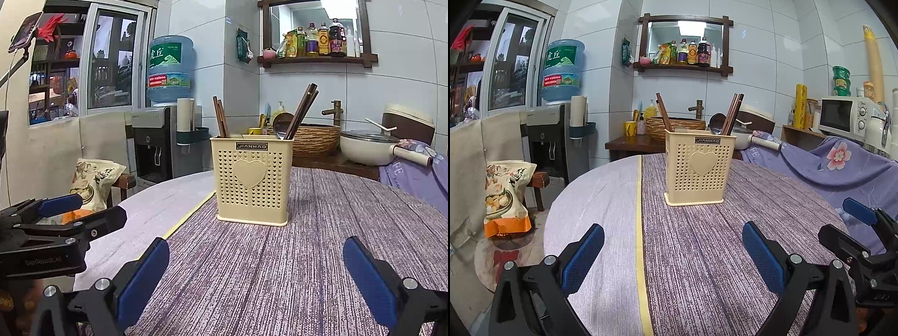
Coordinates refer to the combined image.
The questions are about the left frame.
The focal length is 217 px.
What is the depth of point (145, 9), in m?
0.97
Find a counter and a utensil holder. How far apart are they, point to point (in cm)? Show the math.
Counter: pixel (291, 282), depth ≈ 24.2 cm
Utensil holder: pixel (251, 180), depth ≈ 36.7 cm
Difference across the image ≈ 13.3 cm
Depth difference = 36.7 − 24.2 = 12.5 cm
Straight-line distance = √(difference across the image² + depth difference²) = √(13.3² + 12.5²) = 18.3 cm
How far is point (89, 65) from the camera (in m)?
0.81
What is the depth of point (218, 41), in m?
1.03
